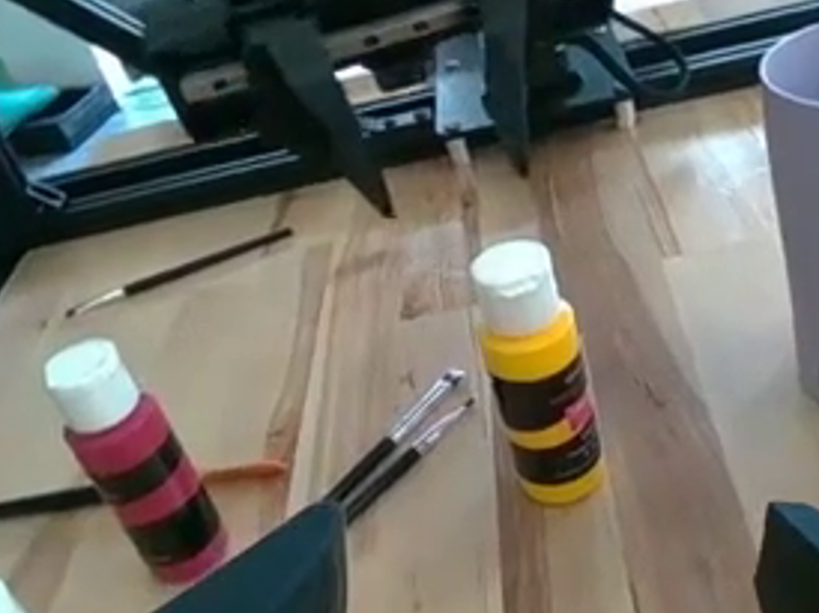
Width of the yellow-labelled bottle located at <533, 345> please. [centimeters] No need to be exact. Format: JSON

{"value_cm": 3}

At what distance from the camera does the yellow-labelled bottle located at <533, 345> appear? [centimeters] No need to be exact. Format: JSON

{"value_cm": 32}

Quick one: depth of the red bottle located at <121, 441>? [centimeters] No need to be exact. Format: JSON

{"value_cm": 33}

